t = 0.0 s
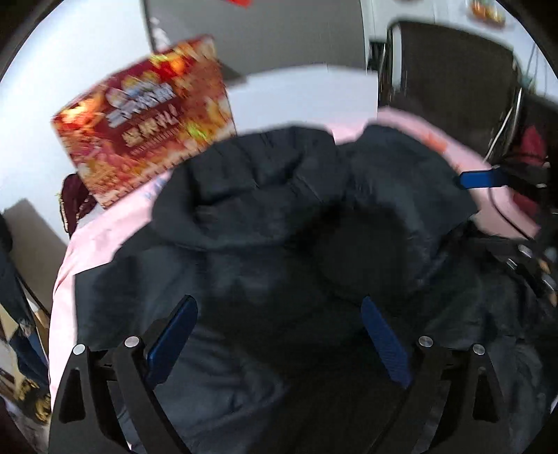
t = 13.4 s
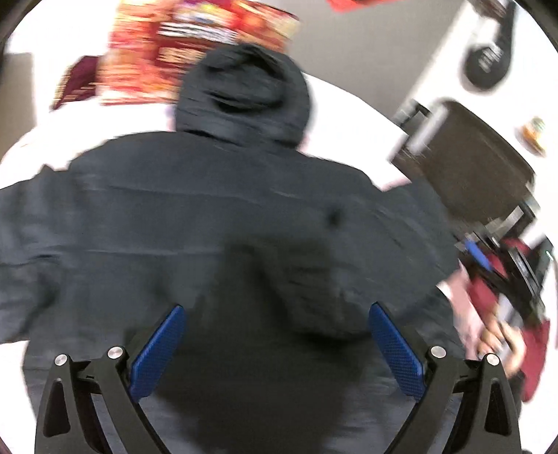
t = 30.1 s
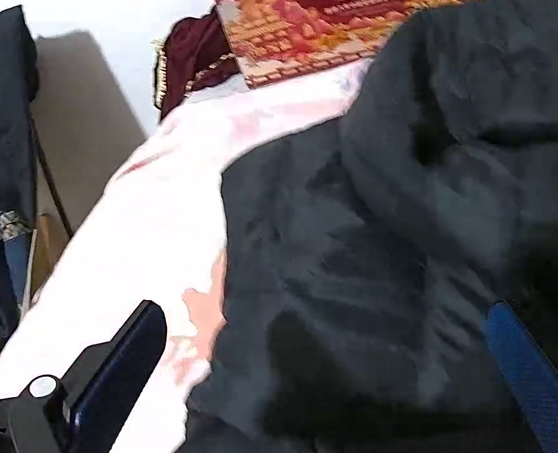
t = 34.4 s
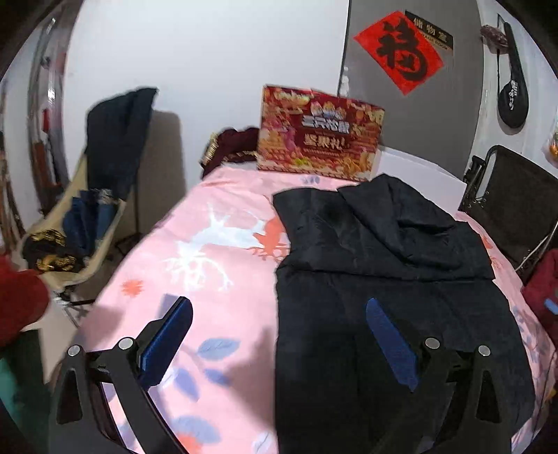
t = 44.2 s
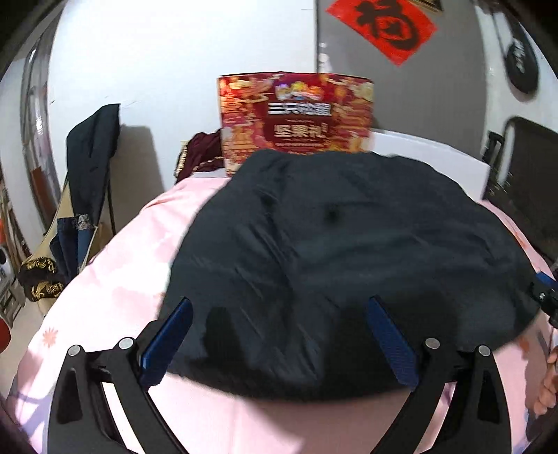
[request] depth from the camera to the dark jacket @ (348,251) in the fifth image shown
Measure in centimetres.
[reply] 15.4 cm
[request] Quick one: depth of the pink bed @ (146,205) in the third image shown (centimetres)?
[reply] 37.6 cm
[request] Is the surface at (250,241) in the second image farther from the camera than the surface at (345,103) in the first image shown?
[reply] no
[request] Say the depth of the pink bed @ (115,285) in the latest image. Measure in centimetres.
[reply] 21.1 cm
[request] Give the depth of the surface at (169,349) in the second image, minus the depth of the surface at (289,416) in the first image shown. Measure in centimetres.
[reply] -2.9 cm
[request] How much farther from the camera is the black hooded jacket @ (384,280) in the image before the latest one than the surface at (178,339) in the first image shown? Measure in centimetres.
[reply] 18.0 cm
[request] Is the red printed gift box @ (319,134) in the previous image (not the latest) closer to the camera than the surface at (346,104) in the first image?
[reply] no
